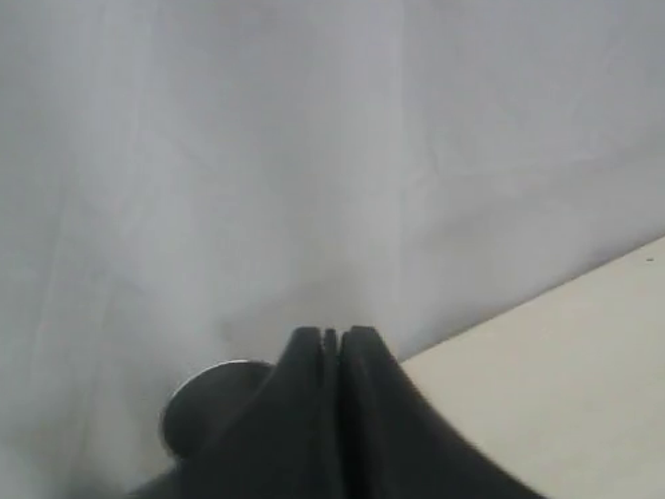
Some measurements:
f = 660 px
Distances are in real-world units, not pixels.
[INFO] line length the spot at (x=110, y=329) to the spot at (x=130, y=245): 7 cm
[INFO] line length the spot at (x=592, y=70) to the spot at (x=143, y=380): 48 cm
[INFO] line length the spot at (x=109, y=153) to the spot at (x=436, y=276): 33 cm
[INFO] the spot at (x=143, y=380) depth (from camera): 53 cm
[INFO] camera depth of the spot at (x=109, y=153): 43 cm
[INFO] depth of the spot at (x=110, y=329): 49 cm
